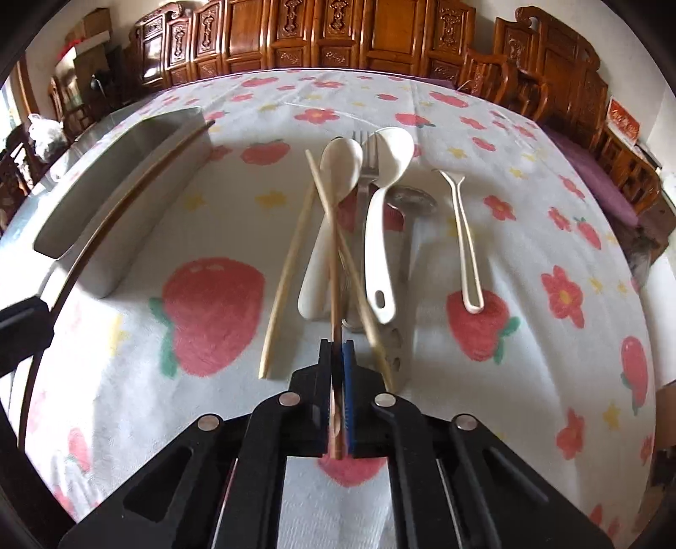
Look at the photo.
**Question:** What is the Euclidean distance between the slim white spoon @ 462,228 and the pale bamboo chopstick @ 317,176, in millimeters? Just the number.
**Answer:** 114

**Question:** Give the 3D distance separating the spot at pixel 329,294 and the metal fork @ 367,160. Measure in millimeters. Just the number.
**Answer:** 127

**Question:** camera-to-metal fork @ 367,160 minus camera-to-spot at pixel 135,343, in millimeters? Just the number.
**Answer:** 72

